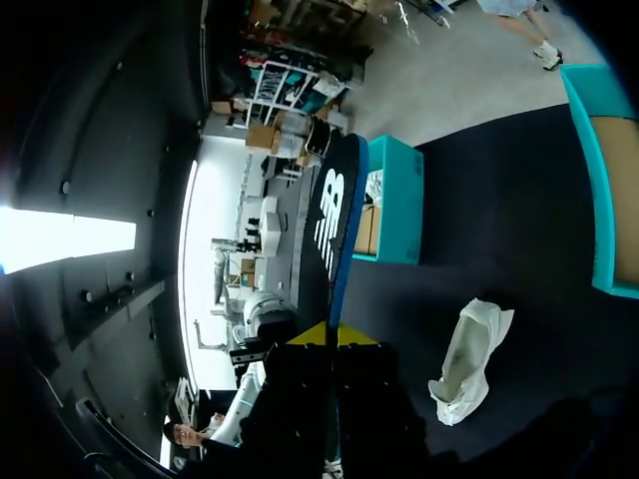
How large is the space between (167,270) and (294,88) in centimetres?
450.2

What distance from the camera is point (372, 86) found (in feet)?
6.81

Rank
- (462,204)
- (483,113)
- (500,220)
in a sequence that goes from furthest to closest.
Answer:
(483,113), (462,204), (500,220)

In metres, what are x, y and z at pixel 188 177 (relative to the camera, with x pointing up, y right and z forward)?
(1.525, -3.219, 3.670)

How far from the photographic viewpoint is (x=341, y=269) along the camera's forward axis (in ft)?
0.36

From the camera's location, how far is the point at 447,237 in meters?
0.42

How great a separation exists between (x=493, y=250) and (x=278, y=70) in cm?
335.7

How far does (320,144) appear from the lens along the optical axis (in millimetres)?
1425

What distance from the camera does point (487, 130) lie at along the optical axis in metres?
0.31

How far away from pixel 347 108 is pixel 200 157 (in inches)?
135.85

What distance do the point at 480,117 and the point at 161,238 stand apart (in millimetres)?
5474

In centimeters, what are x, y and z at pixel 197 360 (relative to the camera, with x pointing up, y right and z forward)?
(-291.6, -344.9, 390.6)

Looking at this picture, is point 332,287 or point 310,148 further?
point 310,148

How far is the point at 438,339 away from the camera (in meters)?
0.40

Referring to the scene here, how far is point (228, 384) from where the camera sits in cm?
422.4

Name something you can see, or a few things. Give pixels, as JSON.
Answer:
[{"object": "bright white panel", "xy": [60, 239]}]

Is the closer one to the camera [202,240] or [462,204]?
[462,204]

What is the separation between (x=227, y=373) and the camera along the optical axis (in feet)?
13.85
